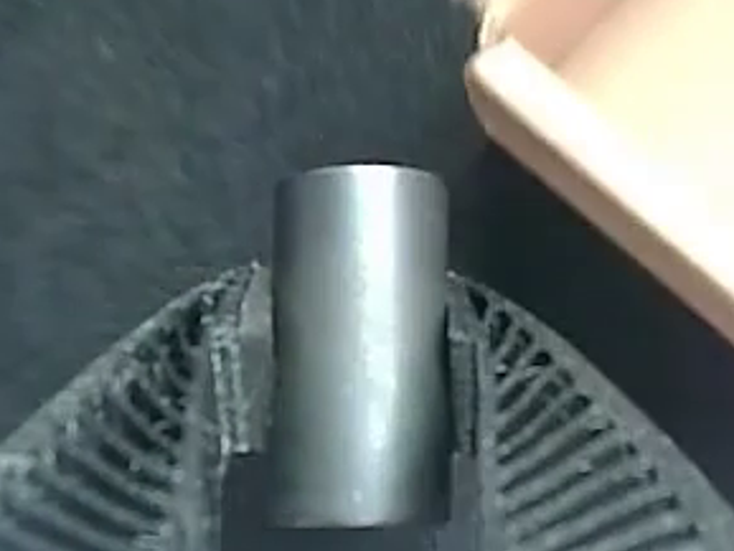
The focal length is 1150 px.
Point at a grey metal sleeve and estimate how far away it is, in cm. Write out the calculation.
Pixel: (359, 448)
Endpoints: (358, 166), (358, 526)
Apparent span = 526 - 166 = 360 px
Actual span: about 3.8 cm
Distance from the camera = focal length * actual span / apparent span = 1150 * 3.8 / 360 = 12.1 cm
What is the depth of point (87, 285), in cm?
16.7
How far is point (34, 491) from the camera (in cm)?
9.5
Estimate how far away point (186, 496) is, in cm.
9.8
